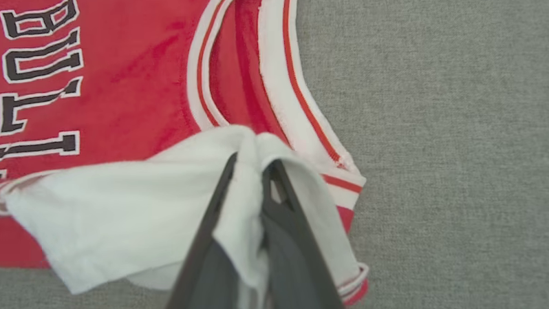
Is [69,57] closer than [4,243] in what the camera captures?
No

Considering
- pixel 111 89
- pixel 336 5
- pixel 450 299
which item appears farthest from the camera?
pixel 336 5

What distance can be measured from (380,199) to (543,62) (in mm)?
118

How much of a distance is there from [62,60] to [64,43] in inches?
0.49

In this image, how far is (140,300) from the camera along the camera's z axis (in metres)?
0.160

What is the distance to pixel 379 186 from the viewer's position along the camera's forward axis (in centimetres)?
17.1

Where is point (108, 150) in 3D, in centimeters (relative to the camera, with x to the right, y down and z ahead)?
(-8.7, -0.2, 17.0)

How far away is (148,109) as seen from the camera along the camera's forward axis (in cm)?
17.7

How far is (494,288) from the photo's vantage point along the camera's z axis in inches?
6.29

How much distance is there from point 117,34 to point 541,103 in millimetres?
231

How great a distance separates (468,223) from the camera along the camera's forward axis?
0.167 metres

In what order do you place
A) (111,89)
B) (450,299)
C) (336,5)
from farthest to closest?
(336,5) > (111,89) > (450,299)

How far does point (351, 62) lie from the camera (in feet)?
0.622

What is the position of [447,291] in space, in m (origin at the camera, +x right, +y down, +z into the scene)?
(0.075, 0.060, 0.160)

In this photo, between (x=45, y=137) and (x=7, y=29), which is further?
(x=7, y=29)

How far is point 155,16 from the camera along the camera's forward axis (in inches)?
7.53

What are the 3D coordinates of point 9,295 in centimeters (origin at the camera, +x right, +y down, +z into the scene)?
(-13.6, 7.3, 16.3)

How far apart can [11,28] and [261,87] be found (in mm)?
173

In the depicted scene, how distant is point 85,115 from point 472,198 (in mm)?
201

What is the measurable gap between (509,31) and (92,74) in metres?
0.234

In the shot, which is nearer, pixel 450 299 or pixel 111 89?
pixel 450 299

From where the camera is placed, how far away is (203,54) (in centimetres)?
18.1

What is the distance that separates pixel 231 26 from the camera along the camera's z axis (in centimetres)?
18.5
